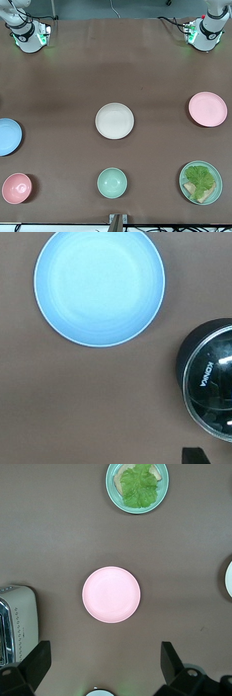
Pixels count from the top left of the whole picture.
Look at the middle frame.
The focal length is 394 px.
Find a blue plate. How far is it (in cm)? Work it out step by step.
Pixel: (99, 281)
Opposite edges: (53, 235), (146, 327)
Span in pixels = sqrt((146 - 53)^2 + (327 - 235)^2) = 131 px
Physical span ≈ 20.0 cm
Depth = focal length * physical span / span in pixels = 394 * 20.0 / 131 = 60.2 cm
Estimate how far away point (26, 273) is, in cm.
62.3
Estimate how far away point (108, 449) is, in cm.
64.4
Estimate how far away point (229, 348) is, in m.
0.56
